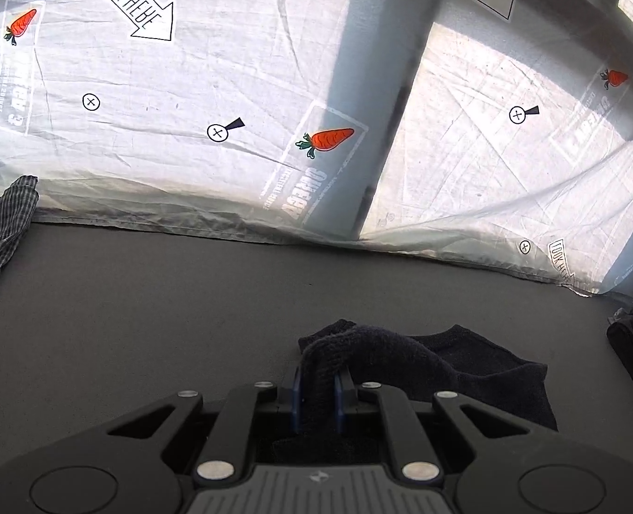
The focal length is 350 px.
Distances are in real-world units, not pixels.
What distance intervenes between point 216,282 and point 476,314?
37.9 centimetres

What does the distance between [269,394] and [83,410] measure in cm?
27.5

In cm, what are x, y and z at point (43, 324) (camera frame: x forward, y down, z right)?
(30.4, 7.0, -31.6)

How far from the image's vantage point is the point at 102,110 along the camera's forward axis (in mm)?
373

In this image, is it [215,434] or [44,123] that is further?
[44,123]

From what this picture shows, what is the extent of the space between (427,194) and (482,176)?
0.093 m

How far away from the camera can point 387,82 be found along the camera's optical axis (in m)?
0.381

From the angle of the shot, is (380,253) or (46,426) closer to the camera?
(46,426)

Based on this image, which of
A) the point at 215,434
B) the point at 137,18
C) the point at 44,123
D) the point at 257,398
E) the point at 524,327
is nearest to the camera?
the point at 215,434

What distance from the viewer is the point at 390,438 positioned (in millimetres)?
69

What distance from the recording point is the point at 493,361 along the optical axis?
398 mm

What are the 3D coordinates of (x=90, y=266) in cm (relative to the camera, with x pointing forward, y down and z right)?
(39.1, 0.7, -30.1)

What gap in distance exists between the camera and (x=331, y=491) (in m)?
0.052

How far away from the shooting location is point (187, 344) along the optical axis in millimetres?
340

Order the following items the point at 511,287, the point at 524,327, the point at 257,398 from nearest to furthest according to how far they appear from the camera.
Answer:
the point at 257,398 → the point at 524,327 → the point at 511,287

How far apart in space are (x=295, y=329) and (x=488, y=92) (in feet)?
1.297

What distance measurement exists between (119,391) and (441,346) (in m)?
0.368

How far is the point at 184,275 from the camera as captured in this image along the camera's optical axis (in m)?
0.419

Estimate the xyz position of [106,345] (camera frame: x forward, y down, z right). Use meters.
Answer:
(0.312, 0.089, -0.224)

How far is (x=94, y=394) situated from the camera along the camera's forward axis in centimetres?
26.4

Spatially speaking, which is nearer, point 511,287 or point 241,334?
point 241,334

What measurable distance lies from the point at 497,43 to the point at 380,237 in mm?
342

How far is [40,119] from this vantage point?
14.07 inches
